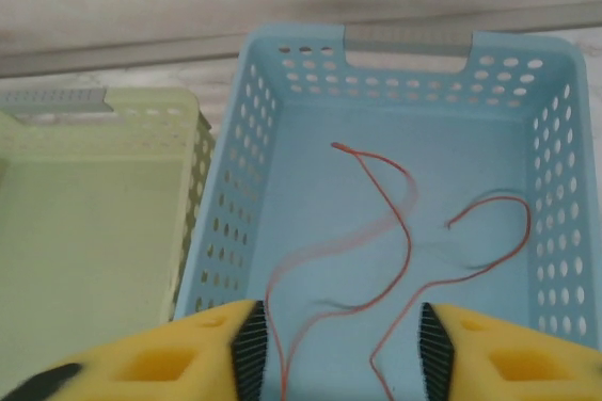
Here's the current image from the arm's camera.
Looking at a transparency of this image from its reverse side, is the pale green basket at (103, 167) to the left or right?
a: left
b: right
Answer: b
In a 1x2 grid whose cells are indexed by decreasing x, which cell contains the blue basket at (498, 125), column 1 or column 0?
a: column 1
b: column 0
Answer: b
